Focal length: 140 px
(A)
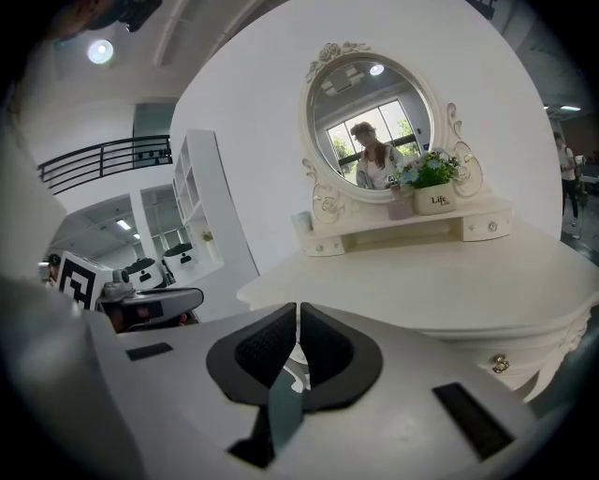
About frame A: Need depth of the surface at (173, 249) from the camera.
171.6 cm
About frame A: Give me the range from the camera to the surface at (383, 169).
43.6 cm
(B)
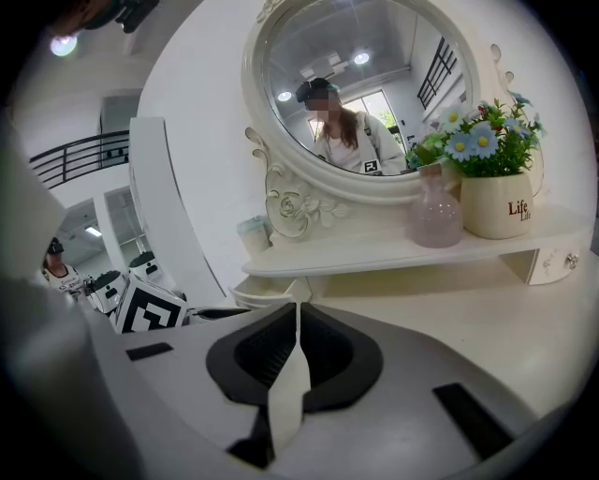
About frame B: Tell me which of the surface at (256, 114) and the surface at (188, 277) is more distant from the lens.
the surface at (188, 277)
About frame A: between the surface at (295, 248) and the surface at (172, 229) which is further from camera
the surface at (172, 229)
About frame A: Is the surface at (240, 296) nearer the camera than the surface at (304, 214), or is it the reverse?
the surface at (240, 296)
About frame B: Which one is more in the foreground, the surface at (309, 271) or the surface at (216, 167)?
the surface at (309, 271)
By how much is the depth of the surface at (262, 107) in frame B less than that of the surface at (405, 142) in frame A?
11.1 cm
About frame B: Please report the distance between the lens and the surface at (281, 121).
26.7 cm
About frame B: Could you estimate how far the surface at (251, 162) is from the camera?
37.7 cm
